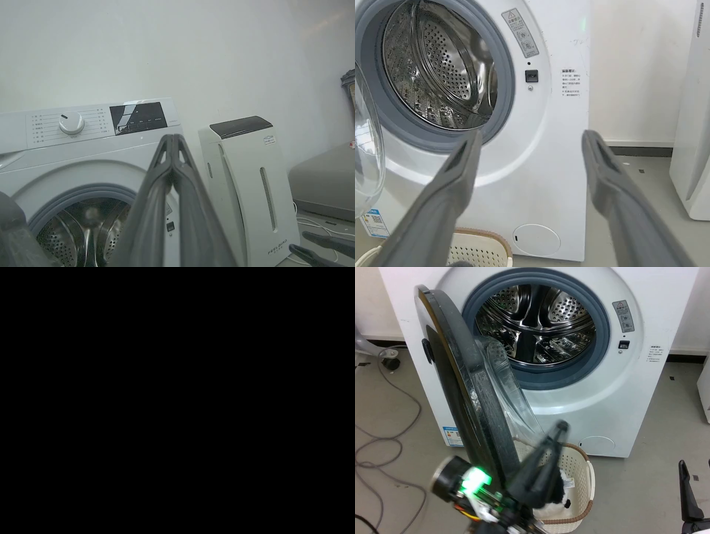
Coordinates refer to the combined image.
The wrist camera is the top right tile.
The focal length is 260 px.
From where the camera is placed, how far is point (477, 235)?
0.570 metres

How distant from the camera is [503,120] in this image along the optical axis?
49.3cm

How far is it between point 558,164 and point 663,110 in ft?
2.035

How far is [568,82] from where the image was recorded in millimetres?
417

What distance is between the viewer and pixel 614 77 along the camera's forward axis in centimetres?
90.5

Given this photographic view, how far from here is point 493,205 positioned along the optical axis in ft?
1.898

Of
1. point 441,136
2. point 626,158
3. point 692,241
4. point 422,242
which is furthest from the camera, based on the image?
point 626,158

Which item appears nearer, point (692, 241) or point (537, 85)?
point (537, 85)

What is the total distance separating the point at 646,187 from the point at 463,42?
77.7 cm

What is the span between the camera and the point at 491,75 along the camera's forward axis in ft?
2.692

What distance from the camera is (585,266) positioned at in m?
0.648

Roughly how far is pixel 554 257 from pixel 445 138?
0.388m

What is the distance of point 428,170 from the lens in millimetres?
581

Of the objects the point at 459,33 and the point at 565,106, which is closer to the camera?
the point at 565,106

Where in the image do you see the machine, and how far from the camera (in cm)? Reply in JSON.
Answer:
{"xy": [538, 31], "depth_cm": 40.2}

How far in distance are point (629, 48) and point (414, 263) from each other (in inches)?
36.40

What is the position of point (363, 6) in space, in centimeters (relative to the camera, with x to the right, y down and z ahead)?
(-30.2, -22.7, 43.4)

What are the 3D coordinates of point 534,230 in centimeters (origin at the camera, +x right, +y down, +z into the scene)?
(0.6, 22.2, 59.6)
